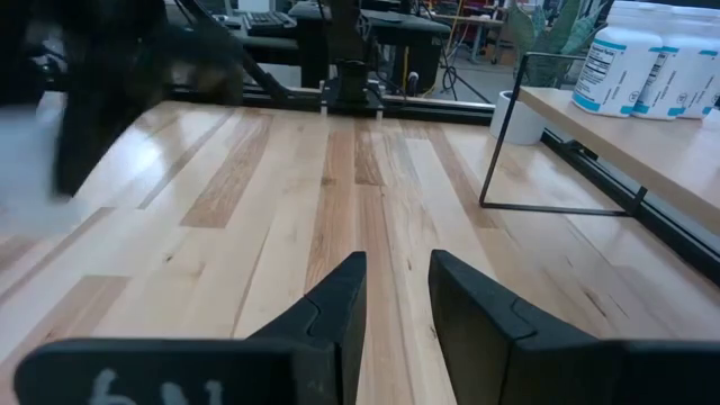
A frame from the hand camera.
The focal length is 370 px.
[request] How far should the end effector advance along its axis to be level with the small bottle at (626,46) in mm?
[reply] 210
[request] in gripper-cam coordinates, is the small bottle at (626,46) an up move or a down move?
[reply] up
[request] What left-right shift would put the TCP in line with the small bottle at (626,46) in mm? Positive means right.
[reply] +192
